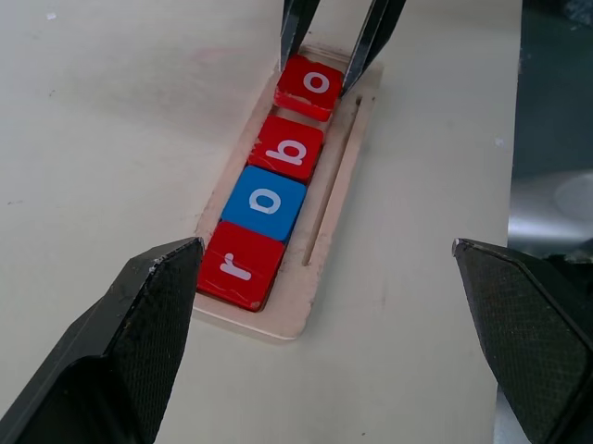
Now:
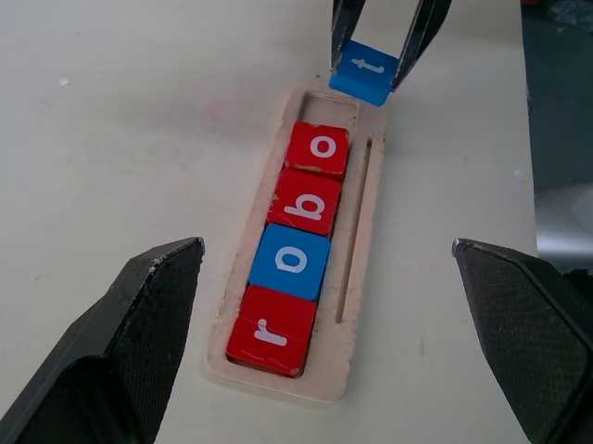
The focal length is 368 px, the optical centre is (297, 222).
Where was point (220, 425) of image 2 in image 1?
hidden
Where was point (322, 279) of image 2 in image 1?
[294, 223]
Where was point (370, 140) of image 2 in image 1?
[359, 97]
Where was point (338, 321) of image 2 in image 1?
[305, 264]
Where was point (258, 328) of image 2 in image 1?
[225, 262]
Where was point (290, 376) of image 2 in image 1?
[250, 310]
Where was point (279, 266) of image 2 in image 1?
[252, 206]
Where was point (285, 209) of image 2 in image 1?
[267, 153]
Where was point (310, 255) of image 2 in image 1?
[285, 199]
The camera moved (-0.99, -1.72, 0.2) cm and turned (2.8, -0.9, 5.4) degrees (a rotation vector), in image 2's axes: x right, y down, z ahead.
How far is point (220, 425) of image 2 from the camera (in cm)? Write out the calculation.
Same point in image 1: hidden, so can't triangulate
Depth ≈ 14.1 cm
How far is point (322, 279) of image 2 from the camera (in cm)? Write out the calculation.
Same point in image 1: (294, 223)
Lens distortion: small
Corrected for the turn = (294, 223) rotated by (-2.8, 0.9, -5.4) degrees = (301, 241)
Parallax in y = 241 - 279 = -38 px
Pixels from centre = 241 - 222 = 19 px
Depth = (focal length · move down - pixels from centre · move ahead) / parallax = (368 · (-1.72) - 19 · 0.2) / (-38) = (-632.96 - 3.8) / (-38) = -636.76 / (-38) = 16.8 cm
